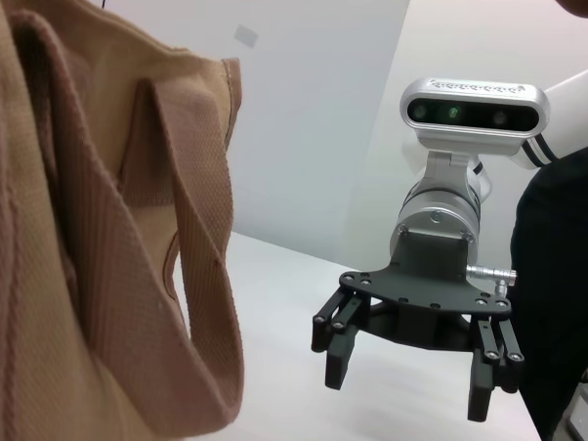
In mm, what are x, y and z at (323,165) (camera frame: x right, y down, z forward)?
(44, -81, 875)

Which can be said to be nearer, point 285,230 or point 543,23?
point 285,230

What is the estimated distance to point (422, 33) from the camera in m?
1.36

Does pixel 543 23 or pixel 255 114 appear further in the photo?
pixel 543 23

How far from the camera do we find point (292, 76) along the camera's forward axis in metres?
0.84

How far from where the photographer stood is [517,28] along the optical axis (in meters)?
1.37

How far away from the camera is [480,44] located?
1.38 metres

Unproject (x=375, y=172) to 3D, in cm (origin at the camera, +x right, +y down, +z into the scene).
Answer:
(17.5, -10.3, 127.5)

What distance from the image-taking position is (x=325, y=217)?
0.90 m

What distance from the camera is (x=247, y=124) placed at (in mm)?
862

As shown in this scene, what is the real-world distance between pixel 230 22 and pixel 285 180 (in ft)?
0.77

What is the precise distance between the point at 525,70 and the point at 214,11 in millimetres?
866

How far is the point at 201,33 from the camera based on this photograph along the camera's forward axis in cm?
83.0

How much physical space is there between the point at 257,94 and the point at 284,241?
0.22 metres

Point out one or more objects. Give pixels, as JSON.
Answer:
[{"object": "bag", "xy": [85, 262]}]

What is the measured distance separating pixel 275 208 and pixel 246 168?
0.243 ft

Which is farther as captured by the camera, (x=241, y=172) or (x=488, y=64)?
(x=488, y=64)

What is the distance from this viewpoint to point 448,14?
4.445 ft
